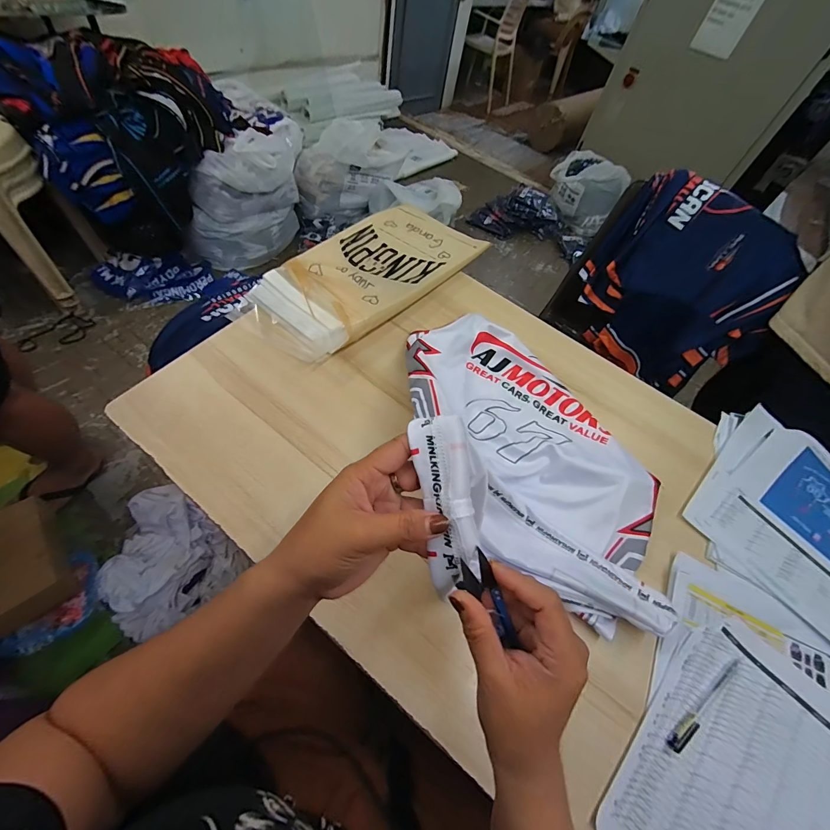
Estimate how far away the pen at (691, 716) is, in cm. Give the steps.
Edge pixels: (738, 664), (669, 749)
Real size parallel to the image plane ≈ 11.9 cm
Apparent size = √((738 - 669)² + (749 - 664)²) = 109 px
Focal length ≈ 370 px
Distance from the camera = focal length · real size / apparent size = 370 · 11.9 / 109 = 40.4 cm
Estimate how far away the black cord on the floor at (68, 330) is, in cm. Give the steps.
Edge pixels: (21, 350), (92, 319)
Real size parallel to the image plane ≈ 27.7 cm
Apparent size = √((92 - 21)² + (350 - 319)²) = 77 px
Distance from the camera = focal length · real size / apparent size = 370 · 27.7 / 77 = 133.1 cm
